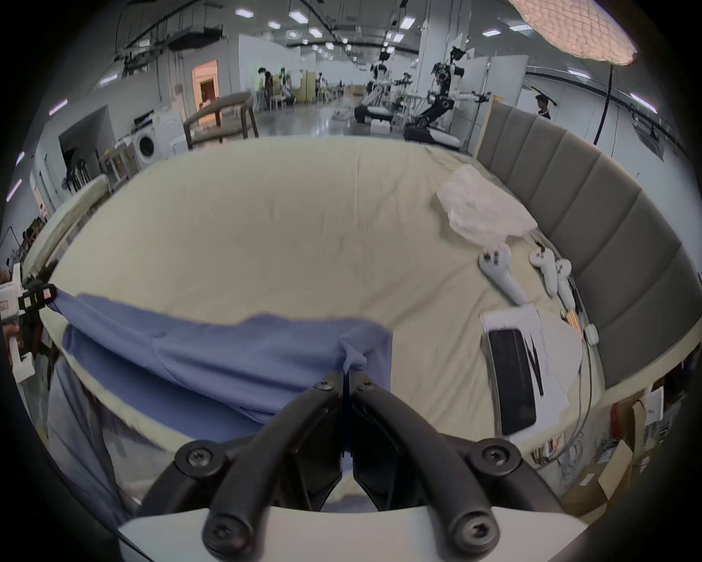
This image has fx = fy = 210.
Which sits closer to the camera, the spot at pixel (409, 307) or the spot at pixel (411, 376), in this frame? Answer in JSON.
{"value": "spot at pixel (411, 376)"}
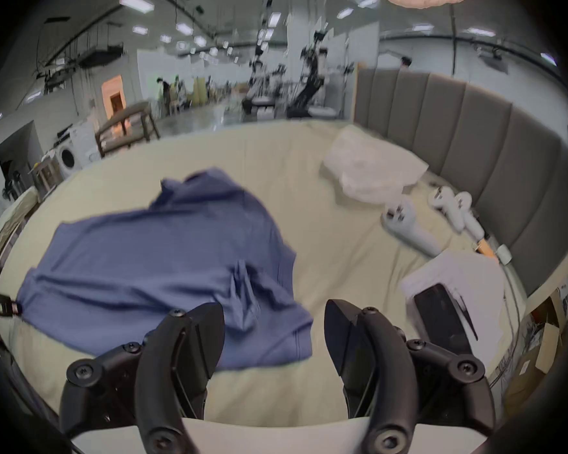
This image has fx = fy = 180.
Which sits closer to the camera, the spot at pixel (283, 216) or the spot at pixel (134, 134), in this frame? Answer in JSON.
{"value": "spot at pixel (283, 216)"}
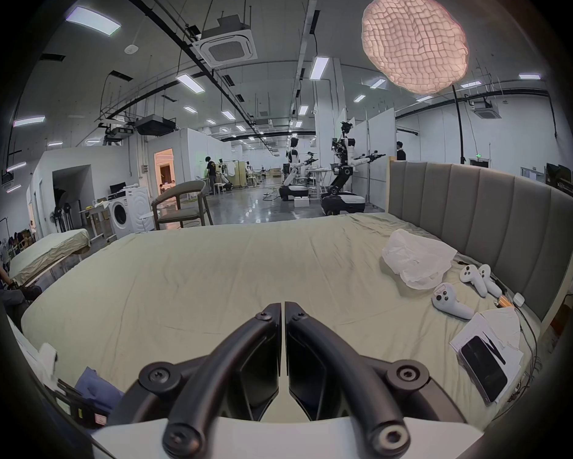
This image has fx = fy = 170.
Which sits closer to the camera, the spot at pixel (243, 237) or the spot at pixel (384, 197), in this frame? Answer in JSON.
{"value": "spot at pixel (243, 237)"}
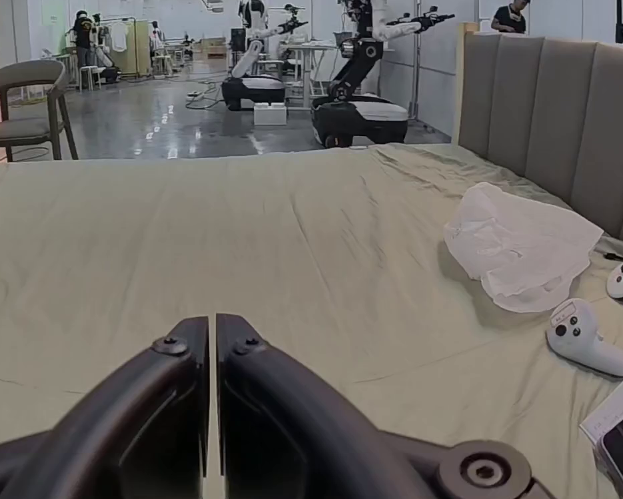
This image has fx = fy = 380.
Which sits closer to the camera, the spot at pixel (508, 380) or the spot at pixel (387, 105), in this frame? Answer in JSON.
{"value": "spot at pixel (508, 380)"}
